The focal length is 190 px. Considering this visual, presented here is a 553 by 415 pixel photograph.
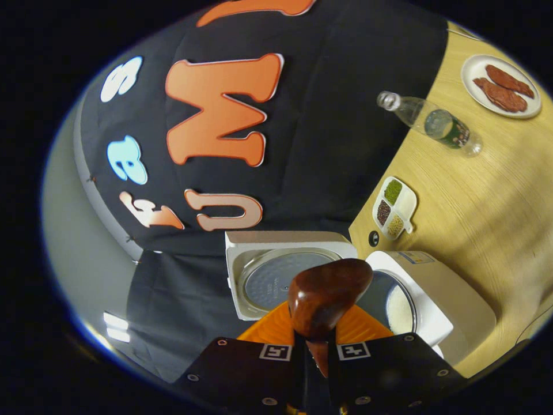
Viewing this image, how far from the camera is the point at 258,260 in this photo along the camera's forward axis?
9.59 inches

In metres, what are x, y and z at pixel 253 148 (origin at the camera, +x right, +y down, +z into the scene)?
(-0.068, -0.183, 0.486)

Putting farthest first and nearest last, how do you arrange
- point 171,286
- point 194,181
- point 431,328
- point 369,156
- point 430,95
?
point 171,286
point 194,181
point 369,156
point 430,95
point 431,328

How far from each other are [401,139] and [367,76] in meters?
0.23

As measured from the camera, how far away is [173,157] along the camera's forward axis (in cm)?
50.5

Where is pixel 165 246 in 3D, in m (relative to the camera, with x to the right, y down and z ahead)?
(-0.688, 0.255, 0.953)

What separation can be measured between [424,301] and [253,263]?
23.2 cm

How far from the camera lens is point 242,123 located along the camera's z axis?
0.43m

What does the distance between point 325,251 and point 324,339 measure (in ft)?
0.61

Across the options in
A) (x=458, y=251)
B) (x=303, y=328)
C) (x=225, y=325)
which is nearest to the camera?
(x=303, y=328)

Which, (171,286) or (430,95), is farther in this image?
(171,286)

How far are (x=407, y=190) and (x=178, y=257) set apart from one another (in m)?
1.19

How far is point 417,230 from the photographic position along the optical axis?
339 mm

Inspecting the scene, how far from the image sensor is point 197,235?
855mm

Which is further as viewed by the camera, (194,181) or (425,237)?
(194,181)

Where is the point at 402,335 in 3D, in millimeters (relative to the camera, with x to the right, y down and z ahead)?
(57, 73, 53)

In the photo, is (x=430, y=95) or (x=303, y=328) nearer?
(x=303, y=328)

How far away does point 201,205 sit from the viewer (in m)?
0.68

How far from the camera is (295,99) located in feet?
1.21

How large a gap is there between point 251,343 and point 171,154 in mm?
596

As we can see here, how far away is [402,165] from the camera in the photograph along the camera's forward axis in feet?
1.34

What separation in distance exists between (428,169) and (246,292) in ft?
1.54

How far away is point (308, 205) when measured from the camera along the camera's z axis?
66.7 centimetres
